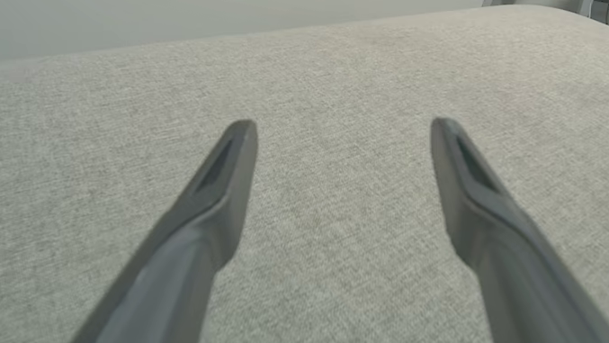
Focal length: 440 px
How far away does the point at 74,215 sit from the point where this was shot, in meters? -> ~0.158 m
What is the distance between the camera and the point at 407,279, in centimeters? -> ~15.7 cm
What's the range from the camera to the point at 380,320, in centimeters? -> ~14.4 cm
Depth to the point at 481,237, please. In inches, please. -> ~3.1 in
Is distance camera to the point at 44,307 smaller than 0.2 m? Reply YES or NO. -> YES
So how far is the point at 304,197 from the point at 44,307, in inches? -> ~3.6 in
